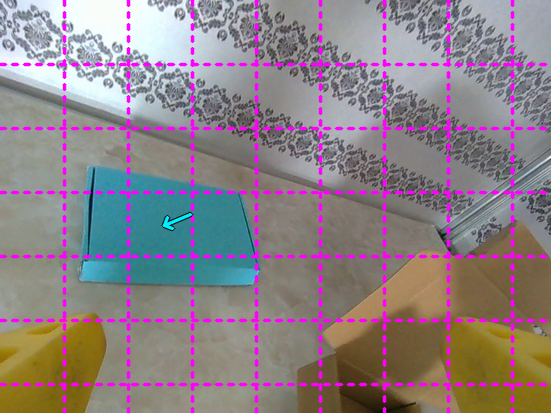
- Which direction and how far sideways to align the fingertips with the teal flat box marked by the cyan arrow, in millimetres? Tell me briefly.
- From here, 125 mm to the left.
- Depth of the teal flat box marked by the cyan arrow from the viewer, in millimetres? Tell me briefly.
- 390 mm or so.
